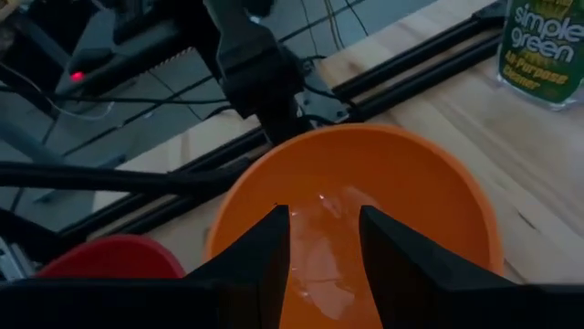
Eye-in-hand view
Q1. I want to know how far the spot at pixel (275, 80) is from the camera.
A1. 0.331 meters, roughly.

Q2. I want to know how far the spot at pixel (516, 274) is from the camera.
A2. 0.249 meters, roughly.

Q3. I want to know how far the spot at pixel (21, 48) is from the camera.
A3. 2.346 meters, roughly.

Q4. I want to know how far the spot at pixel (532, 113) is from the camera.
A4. 0.334 meters, roughly.

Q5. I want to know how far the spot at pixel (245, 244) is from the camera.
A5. 0.074 meters, roughly.

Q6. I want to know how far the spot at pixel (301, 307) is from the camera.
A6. 0.288 meters, roughly.

